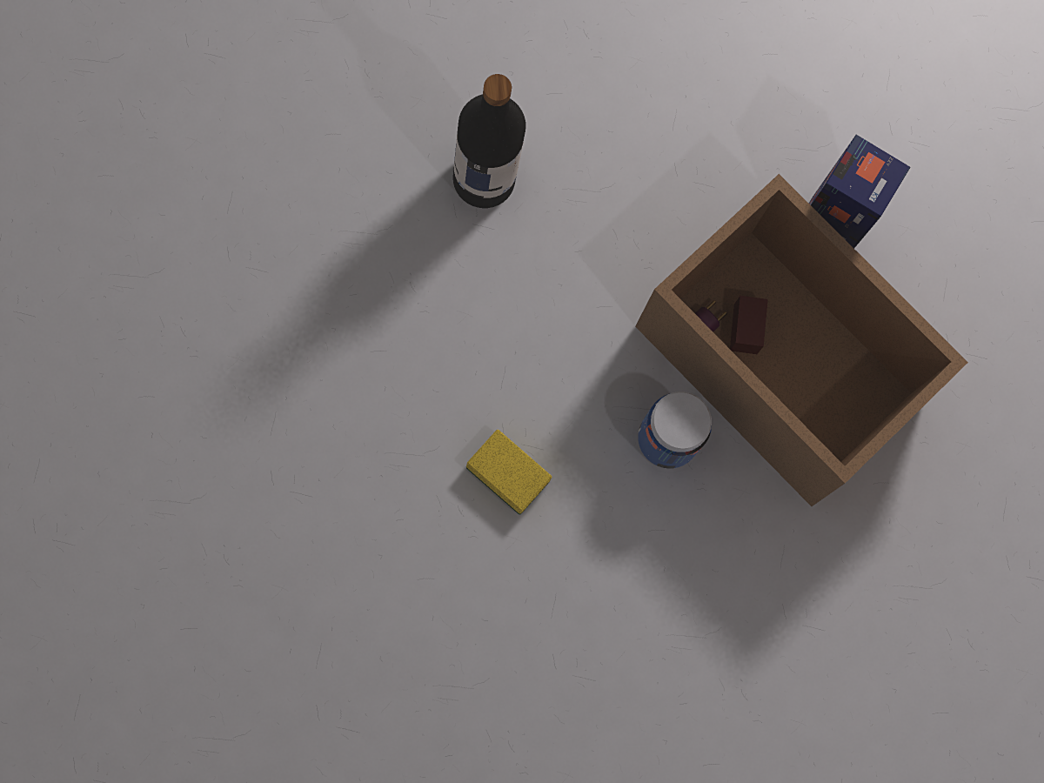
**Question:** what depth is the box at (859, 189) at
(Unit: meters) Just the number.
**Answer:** 2.09

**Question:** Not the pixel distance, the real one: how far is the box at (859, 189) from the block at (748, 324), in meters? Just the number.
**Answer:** 0.23

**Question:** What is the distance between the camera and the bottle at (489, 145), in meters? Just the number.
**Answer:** 2.09

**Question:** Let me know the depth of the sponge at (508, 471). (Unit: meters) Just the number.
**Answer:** 2.19

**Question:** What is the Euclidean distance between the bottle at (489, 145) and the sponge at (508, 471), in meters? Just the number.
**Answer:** 0.38

